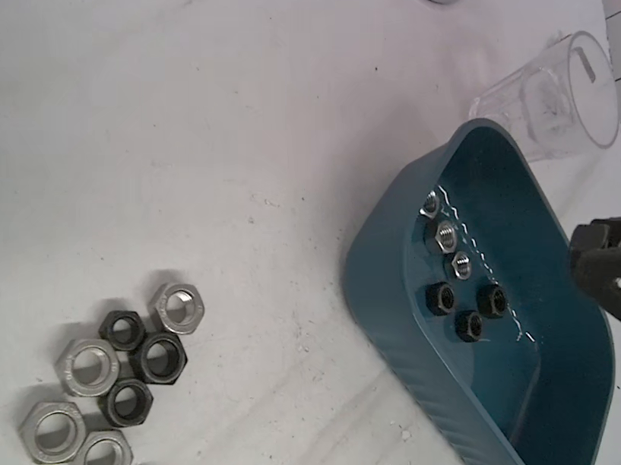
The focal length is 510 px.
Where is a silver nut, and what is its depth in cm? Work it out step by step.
Location: (52, 447)
Endpoints: (20, 432), (83, 432)
Apparent span = 83 - 20 = 63 px
Real span ≈ 2.5 cm
Depth = focal length · real span / apparent span = 510 · 2.5 / 63 = 20.2 cm
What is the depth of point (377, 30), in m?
0.38
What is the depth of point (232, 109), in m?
0.29
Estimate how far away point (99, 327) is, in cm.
23.7
